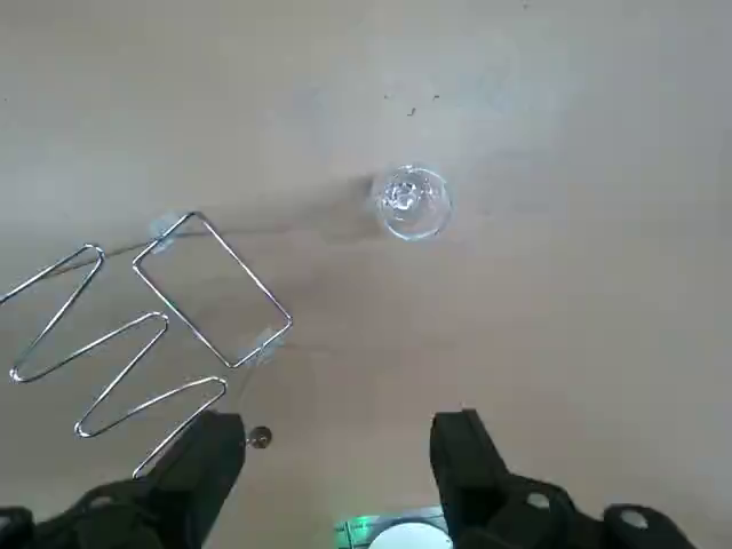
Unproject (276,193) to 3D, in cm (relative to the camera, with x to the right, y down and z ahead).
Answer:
(-11.9, -10.9, 56.6)

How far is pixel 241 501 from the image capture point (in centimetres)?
68.9

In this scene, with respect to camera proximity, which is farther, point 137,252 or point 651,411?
point 651,411

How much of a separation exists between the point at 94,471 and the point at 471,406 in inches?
22.90

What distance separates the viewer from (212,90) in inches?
20.95

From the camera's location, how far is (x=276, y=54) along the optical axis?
1.716 feet

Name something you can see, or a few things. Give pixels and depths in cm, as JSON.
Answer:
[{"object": "goblet", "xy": [412, 205], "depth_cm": 57.3}, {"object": "holder", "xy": [166, 319], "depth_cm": 60.8}]

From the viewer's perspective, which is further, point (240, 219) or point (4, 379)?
point (4, 379)

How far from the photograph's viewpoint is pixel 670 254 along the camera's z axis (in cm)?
59.4

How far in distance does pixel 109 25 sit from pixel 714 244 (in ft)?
2.662

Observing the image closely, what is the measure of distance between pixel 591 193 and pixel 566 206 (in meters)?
0.035

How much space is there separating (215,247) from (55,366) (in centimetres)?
29.7

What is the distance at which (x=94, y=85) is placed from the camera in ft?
1.731

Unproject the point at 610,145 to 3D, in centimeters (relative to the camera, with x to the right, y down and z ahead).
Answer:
(30.4, -16.9, 55.6)

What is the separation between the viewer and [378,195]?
1.865 feet

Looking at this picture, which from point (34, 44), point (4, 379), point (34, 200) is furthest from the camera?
point (4, 379)

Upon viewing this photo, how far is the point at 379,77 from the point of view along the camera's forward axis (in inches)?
20.94

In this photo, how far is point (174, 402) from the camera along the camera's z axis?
25.24 inches
